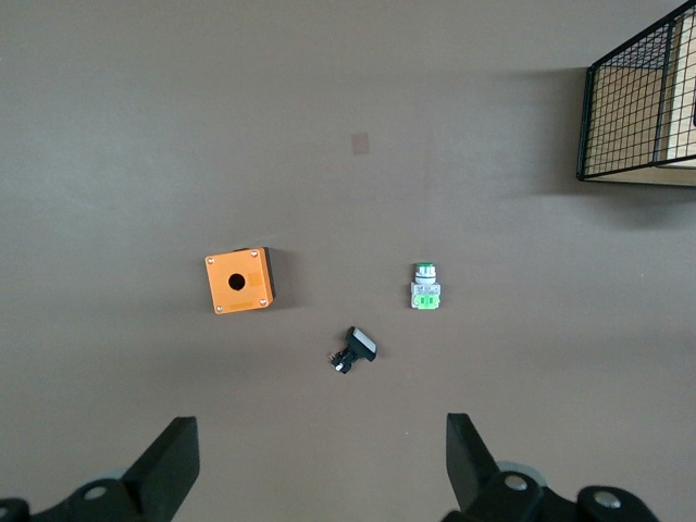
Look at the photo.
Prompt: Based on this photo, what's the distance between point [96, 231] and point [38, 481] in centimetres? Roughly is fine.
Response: 40

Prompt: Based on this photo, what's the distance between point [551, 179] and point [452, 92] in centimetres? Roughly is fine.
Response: 19

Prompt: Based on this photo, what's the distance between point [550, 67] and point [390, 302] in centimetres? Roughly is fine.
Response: 40

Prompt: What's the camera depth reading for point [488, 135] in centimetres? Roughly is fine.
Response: 59

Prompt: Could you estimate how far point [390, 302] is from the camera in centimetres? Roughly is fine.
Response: 61

